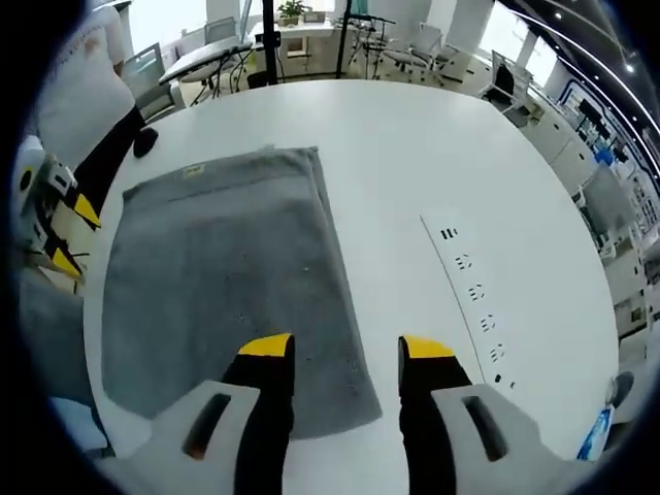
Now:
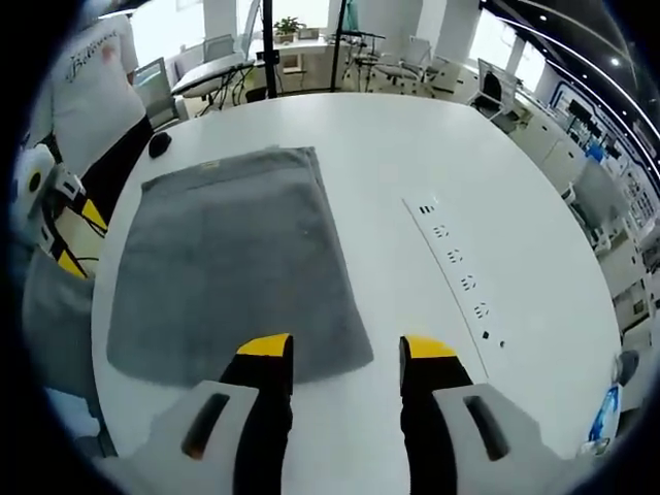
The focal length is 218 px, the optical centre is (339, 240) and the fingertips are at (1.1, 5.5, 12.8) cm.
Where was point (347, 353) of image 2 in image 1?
[352, 407]
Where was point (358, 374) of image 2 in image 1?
[364, 427]
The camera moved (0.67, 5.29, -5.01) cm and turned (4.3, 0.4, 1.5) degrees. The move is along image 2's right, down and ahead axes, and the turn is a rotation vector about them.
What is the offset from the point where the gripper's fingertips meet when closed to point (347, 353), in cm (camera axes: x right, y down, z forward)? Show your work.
Match in image 1: (352, 407)
Lens distortion: too large to triangulate
Estimated depth ≈ 19.7 cm
Right of the camera ≈ 0.8 cm
Down from the camera ≈ 11.3 cm
Offset = (right, down, depth) - fingertips = (0.8, 11.3, 19.7) - (1.1, 5.5, 12.8) = (-0.3, 5.8, 6.9) cm
Between the fingers? no
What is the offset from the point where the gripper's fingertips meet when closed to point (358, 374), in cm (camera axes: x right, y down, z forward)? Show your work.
Match in image 1: (364, 427)
Lens distortion: too large to triangulate
Estimated depth ≈ 18.6 cm
Right of the camera ≈ 1.9 cm
Down from the camera ≈ 13.4 cm
Offset = (right, down, depth) - fingertips = (1.9, 13.4, 18.6) - (1.1, 5.5, 12.8) = (0.8, 7.9, 5.8) cm
Between the fingers? no
